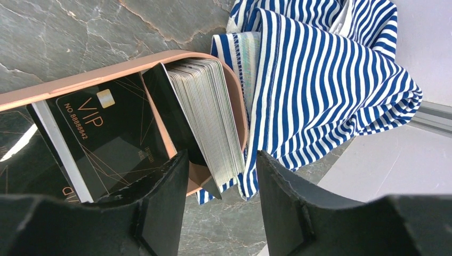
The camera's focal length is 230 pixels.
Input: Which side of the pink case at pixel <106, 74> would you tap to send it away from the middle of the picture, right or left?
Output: Right.
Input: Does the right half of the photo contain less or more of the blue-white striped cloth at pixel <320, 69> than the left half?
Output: More.
